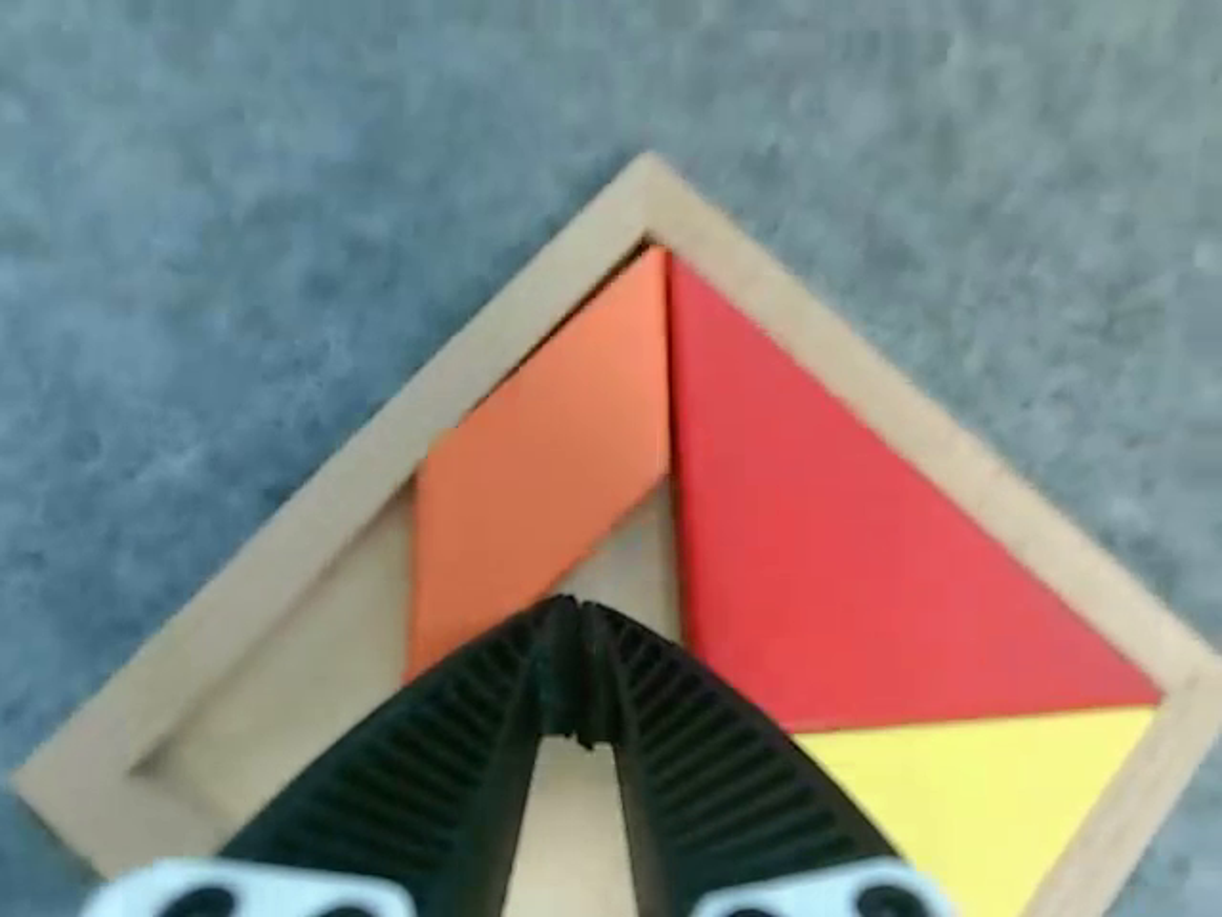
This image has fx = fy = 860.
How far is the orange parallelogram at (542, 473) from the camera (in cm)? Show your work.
Real size ~ 2.5 cm
Edges: (480, 407), (602, 536)
Size in the image = sqrt((602 - 480)**2 + (536 - 407)**2) = 178 px
Distance from the camera = focal length * real size / size in the image = 860 * 2.5 / 178 = 12.1 cm
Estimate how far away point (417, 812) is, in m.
0.08
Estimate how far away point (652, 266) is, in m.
0.13
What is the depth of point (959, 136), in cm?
14.9
